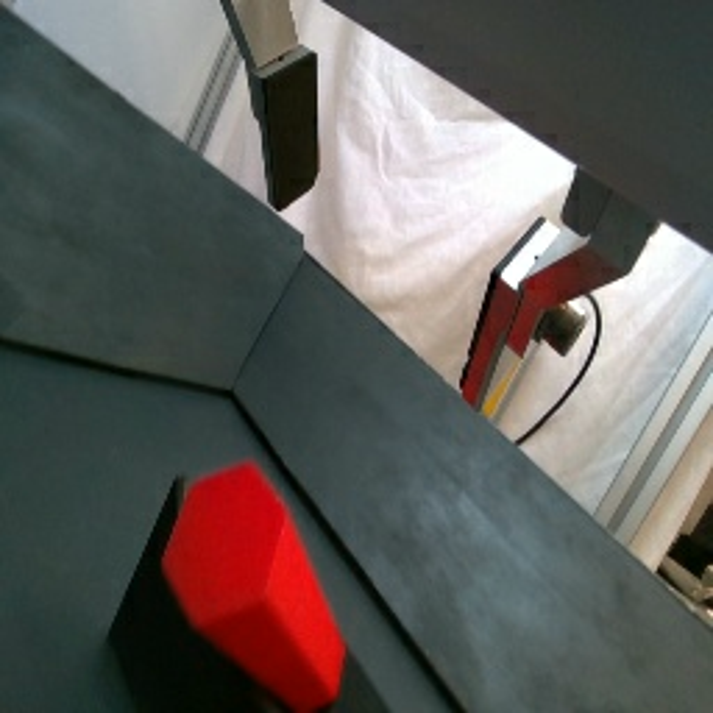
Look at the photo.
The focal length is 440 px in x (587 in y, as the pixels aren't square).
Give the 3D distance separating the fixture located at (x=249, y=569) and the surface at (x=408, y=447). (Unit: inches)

about 13.8 in

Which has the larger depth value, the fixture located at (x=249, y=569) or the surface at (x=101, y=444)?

the surface at (x=101, y=444)

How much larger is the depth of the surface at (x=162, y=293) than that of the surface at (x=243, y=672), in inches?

about 10.8 in

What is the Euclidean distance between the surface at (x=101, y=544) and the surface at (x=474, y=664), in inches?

about 11.4 in

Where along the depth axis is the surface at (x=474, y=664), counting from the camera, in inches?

about 14.0 in

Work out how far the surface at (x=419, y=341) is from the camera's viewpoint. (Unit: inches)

about 25.0 in

